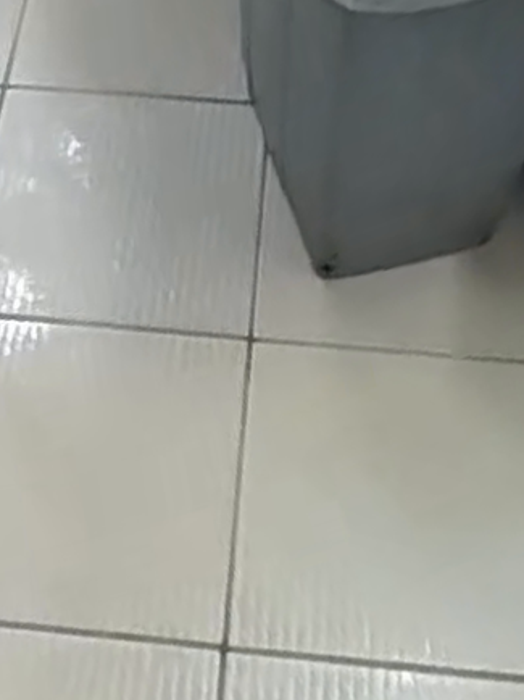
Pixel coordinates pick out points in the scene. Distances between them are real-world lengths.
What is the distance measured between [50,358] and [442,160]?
42.4 centimetres

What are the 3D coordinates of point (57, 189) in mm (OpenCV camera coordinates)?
(-223, -175, 1288)

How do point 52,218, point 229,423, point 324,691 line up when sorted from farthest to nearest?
1. point 52,218
2. point 229,423
3. point 324,691

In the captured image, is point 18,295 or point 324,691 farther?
point 18,295

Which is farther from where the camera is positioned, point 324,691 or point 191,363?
point 191,363

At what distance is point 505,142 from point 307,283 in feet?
0.830

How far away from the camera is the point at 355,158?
3.628ft

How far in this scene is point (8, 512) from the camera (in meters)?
1.087

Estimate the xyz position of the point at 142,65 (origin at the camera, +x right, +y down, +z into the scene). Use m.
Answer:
(-0.152, -0.365, 1.513)

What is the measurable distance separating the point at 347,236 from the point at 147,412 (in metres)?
0.256

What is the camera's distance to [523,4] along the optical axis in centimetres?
94.1

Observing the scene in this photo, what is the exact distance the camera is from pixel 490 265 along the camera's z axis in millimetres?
1220

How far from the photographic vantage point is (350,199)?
1.137m

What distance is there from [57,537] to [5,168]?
43.4 cm

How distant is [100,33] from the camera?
4.940 feet

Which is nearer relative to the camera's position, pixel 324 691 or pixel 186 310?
pixel 324 691

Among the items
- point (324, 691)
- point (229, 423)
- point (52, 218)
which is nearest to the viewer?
point (324, 691)

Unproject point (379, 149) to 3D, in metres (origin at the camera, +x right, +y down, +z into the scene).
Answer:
(0.106, -0.183, 1.091)

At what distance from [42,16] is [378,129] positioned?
1.737ft

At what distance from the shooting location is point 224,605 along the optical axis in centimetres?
104.6

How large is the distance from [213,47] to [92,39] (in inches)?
6.09

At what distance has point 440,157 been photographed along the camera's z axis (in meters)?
1.080

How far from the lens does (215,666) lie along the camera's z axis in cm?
103.0
